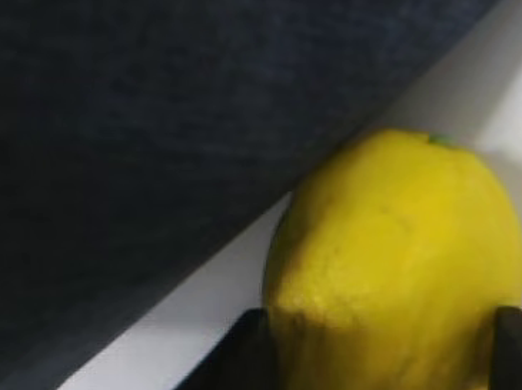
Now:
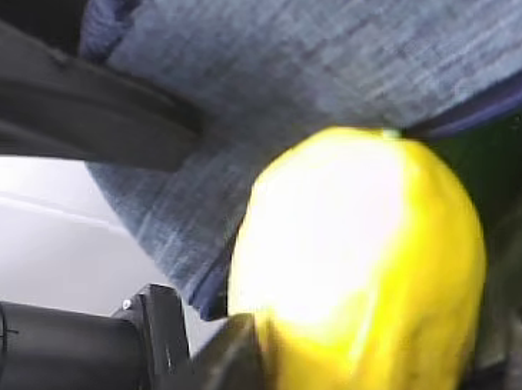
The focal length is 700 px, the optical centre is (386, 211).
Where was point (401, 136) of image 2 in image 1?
moved
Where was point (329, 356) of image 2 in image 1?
moved
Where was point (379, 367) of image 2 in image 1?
moved
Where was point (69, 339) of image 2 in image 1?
out of view
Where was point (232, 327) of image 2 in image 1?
on the gripper
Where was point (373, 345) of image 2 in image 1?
moved
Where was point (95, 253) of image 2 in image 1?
out of view
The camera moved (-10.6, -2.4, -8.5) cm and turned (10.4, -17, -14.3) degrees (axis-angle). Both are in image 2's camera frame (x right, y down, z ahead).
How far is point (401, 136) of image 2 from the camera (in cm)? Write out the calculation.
In image 1: it moved, so can't triangulate
Estimated depth ≈ 10.8 cm
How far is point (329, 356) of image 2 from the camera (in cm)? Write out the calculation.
In image 1: it moved, so can't triangulate
Estimated depth ≈ 10.8 cm
